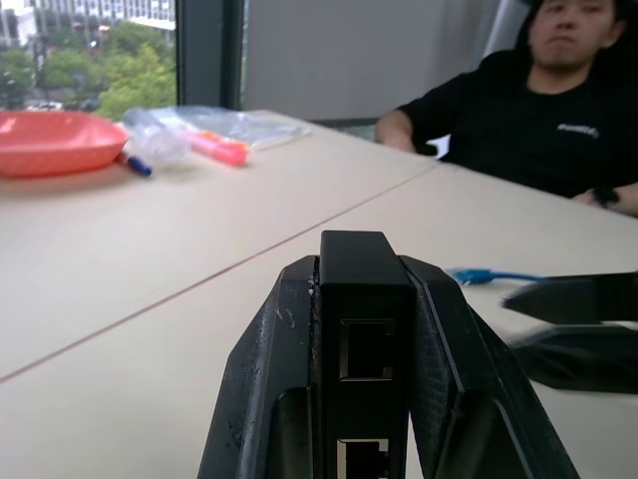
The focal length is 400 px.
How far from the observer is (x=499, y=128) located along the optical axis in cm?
89.1

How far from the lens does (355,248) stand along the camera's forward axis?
8.9cm

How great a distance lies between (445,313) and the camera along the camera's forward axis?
67 mm

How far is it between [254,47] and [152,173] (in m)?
0.51

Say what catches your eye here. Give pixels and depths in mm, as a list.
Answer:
- small flat matte-black box (365, 340): 73 mm

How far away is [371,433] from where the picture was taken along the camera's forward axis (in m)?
0.08

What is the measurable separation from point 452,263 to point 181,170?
0.30m

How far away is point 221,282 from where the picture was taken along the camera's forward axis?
0.24 m

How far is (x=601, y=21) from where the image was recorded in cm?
80.6

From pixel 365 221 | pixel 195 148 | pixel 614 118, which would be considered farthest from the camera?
pixel 614 118

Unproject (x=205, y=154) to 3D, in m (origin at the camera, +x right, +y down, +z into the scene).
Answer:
(-0.135, -0.105, 0.476)

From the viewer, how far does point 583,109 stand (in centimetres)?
84.0

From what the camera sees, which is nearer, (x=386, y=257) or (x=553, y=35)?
(x=386, y=257)

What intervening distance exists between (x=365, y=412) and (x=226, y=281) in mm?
183

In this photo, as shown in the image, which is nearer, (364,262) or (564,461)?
(564,461)

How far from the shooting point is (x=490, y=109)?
0.91 metres

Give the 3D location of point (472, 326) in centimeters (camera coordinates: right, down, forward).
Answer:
(2.5, 1.4, 6.4)

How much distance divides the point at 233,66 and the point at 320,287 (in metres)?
0.79
